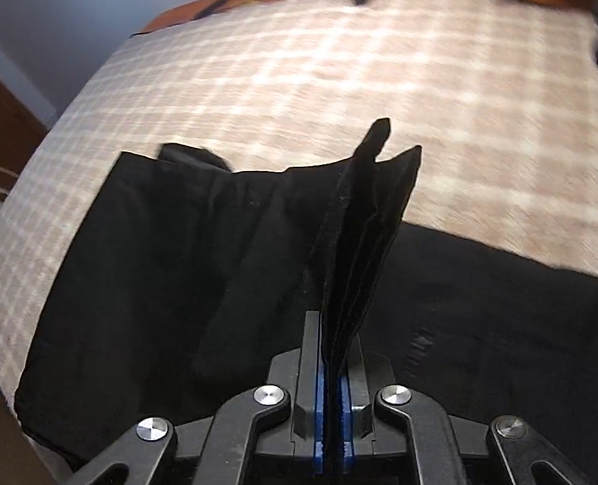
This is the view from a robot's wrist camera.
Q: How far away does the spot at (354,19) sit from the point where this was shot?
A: That's 0.33 m.
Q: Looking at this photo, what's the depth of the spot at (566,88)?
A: That's 0.21 m.
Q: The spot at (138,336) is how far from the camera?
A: It's 0.22 m away.
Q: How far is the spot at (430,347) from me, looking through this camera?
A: Roughly 0.16 m from the viewpoint.
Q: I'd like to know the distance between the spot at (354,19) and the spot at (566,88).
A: 0.22 m or so.
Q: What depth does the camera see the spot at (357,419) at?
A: The spot at (357,419) sits about 0.08 m away.
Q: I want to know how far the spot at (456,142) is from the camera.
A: The spot at (456,142) sits about 0.22 m away.
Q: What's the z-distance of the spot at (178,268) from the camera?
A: The depth is 0.24 m.
